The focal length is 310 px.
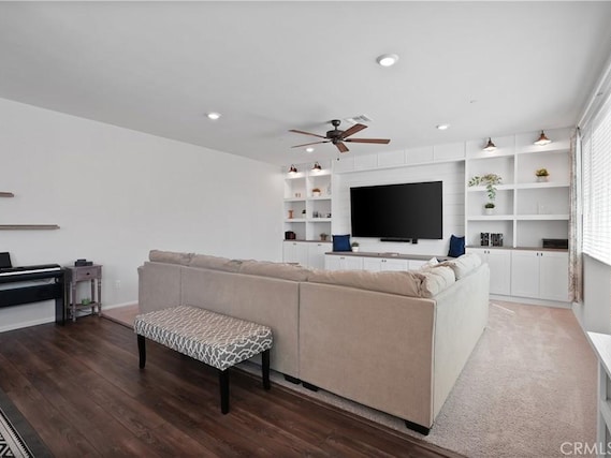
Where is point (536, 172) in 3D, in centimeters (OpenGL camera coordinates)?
(369, 91, -485)

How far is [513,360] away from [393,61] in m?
2.87

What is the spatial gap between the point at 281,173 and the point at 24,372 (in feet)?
19.6

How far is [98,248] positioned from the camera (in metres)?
4.56

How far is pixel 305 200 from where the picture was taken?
24.4 feet

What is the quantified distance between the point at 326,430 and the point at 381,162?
17.3ft

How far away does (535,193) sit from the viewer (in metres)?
4.93

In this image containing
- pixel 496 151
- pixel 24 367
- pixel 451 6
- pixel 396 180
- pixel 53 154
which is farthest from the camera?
pixel 396 180

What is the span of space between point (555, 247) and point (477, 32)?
373 cm

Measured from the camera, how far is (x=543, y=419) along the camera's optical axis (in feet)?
6.25

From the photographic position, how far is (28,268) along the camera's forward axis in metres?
3.75

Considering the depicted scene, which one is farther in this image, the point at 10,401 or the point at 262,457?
the point at 10,401

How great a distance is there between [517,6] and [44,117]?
511 cm

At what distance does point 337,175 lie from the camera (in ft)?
23.0

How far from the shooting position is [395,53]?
260cm

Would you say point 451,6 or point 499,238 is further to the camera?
point 499,238

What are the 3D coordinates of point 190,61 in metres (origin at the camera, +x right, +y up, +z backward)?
(-1.01, 1.49, -2.83)

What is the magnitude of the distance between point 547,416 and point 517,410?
164mm

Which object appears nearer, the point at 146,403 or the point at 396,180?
the point at 146,403

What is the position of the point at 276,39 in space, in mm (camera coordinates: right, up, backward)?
(-220, 1479, -2447)

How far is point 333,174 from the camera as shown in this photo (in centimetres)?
694

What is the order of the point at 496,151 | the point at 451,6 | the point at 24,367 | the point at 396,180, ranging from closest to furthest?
1. the point at 451,6
2. the point at 24,367
3. the point at 496,151
4. the point at 396,180

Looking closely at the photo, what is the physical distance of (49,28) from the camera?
240 centimetres
